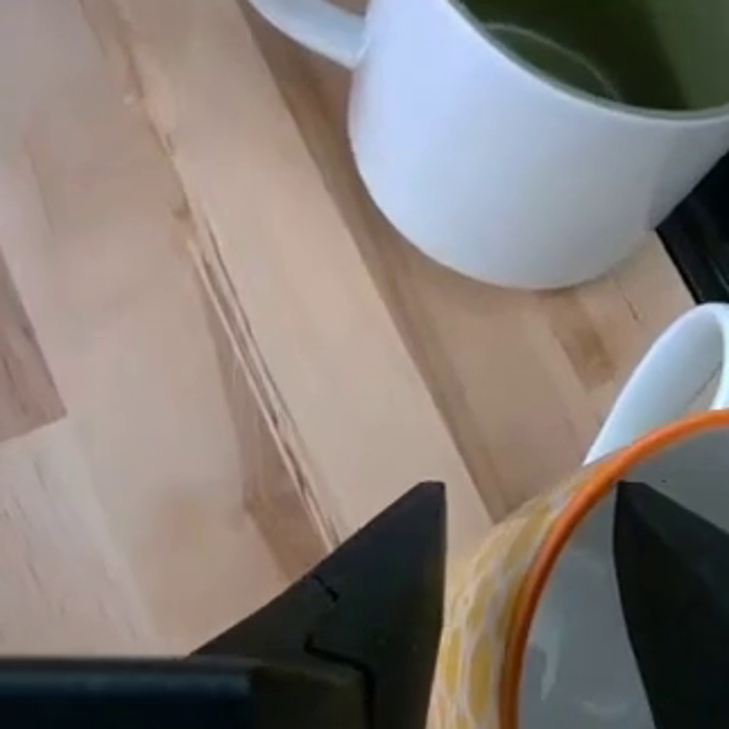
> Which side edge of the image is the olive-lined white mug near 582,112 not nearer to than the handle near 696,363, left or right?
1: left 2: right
2
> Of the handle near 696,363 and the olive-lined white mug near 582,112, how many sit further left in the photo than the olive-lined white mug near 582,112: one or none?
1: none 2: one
1
